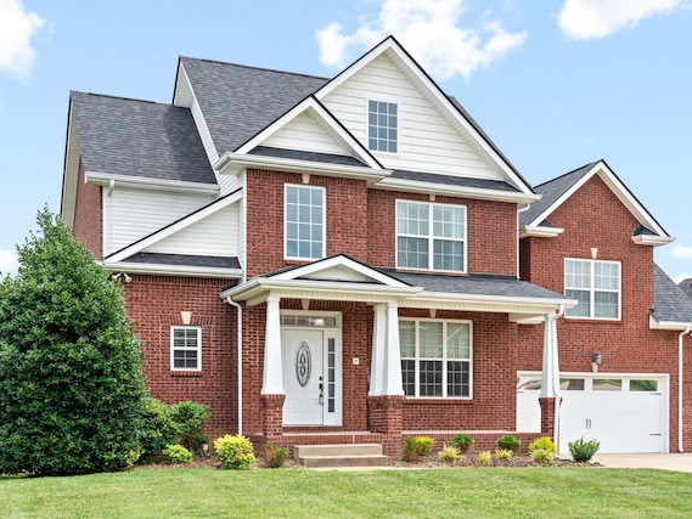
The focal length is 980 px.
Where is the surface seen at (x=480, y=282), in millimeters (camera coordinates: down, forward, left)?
(561, 23760, -3279)

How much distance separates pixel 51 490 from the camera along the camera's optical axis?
15235 millimetres

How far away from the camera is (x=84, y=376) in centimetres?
1774

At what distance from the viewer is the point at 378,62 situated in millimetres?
23905

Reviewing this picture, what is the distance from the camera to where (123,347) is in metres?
18.4

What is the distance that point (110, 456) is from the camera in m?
17.8

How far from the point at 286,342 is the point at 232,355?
1.26m

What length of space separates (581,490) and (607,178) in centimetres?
1328

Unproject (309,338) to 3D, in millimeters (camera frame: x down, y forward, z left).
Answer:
(1782, 22064, 823)

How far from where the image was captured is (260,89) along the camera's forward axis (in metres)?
26.3

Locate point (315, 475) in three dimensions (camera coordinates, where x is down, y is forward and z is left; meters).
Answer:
(3.71, 16.75, 0.52)

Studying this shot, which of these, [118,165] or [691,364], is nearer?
[118,165]

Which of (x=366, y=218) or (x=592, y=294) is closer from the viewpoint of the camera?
(x=366, y=218)

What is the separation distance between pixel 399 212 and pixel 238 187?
4104 mm

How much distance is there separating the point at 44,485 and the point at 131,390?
2.93 m

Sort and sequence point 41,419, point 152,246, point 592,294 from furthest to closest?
1. point 592,294
2. point 152,246
3. point 41,419

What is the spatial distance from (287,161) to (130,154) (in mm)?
4620

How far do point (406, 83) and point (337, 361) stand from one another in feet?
23.5

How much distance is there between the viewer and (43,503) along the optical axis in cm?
1404

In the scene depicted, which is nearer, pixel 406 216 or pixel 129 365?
pixel 129 365

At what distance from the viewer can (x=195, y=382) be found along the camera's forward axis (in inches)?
830

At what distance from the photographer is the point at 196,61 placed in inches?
1051

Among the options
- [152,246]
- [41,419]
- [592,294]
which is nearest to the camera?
[41,419]
